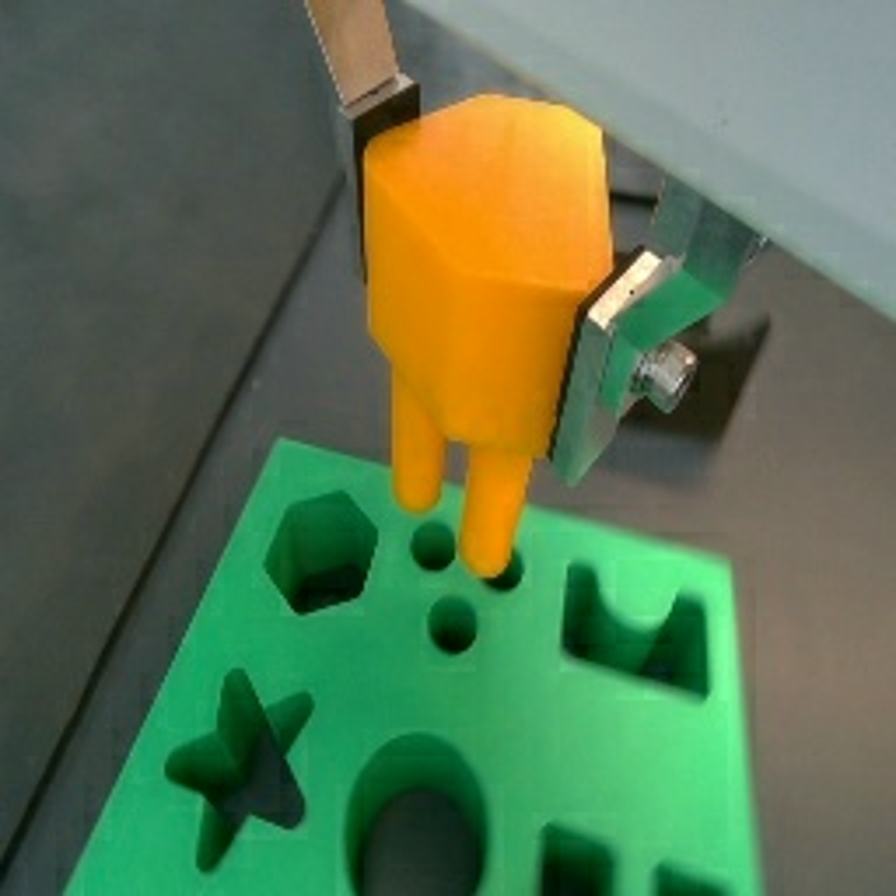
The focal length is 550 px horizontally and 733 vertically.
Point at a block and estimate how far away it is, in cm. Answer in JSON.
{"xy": [579, 705], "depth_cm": 21.9}
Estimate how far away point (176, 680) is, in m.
0.222
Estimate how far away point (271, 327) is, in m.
0.414
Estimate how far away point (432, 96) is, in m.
0.525
